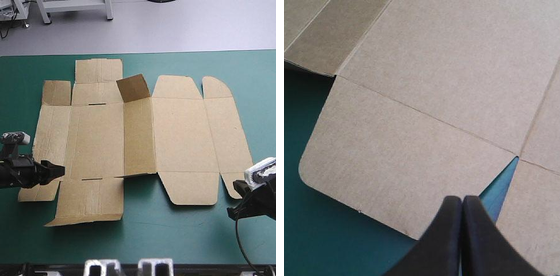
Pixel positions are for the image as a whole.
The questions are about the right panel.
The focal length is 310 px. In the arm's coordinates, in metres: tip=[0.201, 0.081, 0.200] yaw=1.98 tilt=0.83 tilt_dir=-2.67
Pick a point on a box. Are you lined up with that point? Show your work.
Box: pixel (465, 70)
Going straight down, the gripper lands at: (470, 252)
Gap right in the picture ~ -0.003 m
Gap up in the picture ~ 0.163 m
Picture right, in the arm's axes = (cos(yaw), sin(yaw)) = (cos(1.98), sin(1.98)) = (-0.398, 0.917)
Picture up, in the arm's axes = (-sin(yaw), cos(yaw)) = (-0.917, -0.398)
Move = gap right * picture right + gap up * picture up = -0.003 * (-0.398, 0.917) + 0.163 * (-0.917, -0.398) = (-0.148, -0.068) m
Target = tip + move = (0.201, 0.081) + (-0.148, -0.068) = (0.053, 0.013) m
Distance to move = sqrt((-0.148)**2 + (-0.068)**2) = 0.163 m
Lined up (within 0.02 m)? 0.163 >= 0.02, so no
